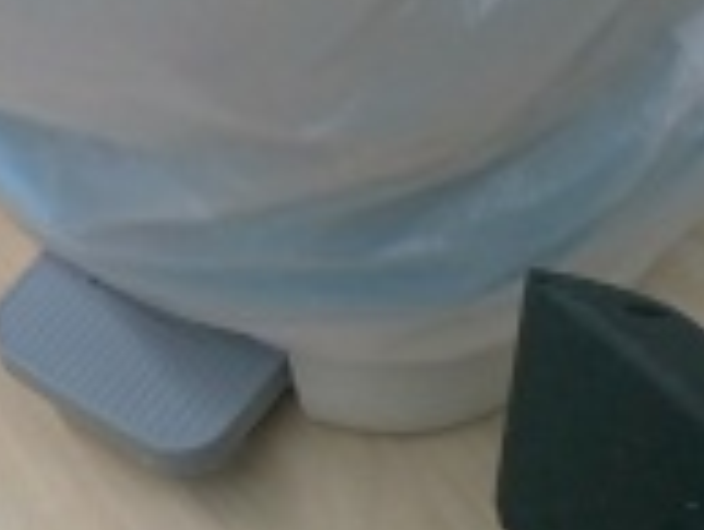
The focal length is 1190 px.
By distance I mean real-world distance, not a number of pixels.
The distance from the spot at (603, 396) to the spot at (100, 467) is 20.3 centimeters.
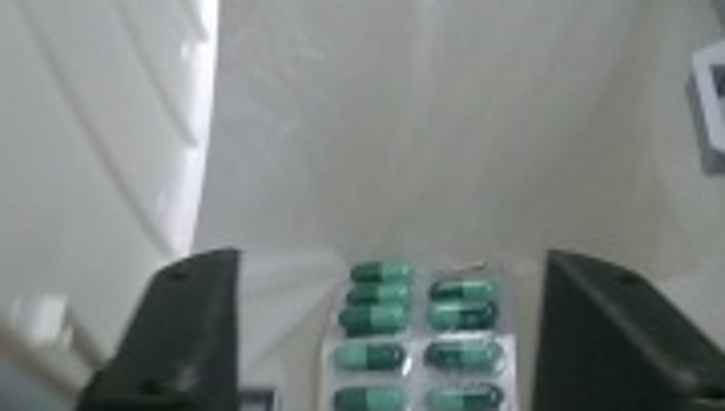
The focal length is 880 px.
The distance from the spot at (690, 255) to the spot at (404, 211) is 9.0 centimeters.
